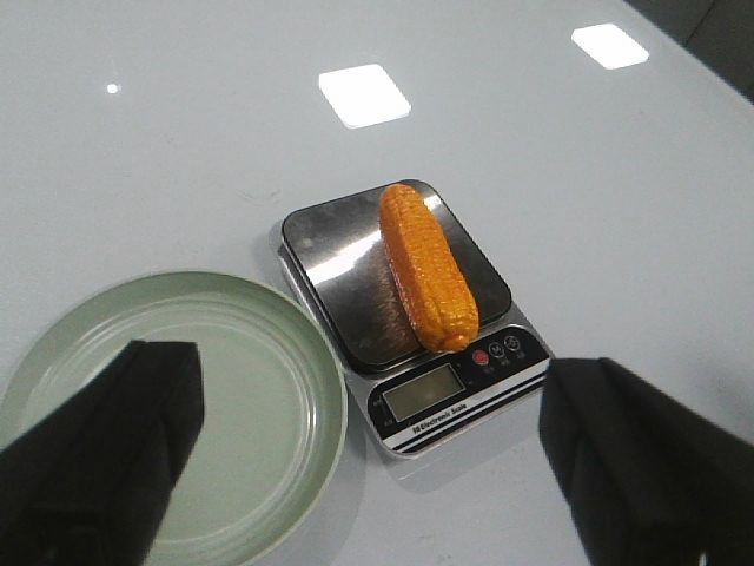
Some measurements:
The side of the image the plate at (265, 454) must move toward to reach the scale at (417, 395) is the right.
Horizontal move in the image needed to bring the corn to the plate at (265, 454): left.
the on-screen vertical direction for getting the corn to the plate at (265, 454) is down
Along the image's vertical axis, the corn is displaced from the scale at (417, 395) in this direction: up.
